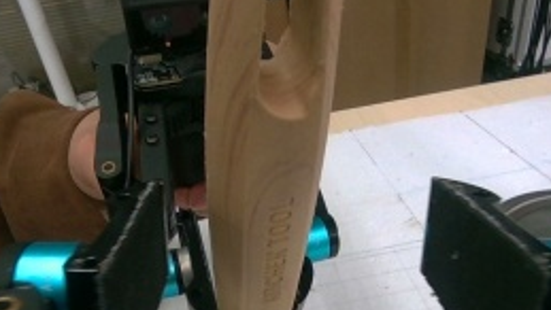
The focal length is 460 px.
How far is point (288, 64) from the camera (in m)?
0.085
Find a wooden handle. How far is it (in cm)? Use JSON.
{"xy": [269, 96], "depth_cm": 8.3}
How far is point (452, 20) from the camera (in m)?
1.782
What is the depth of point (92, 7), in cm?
242.7
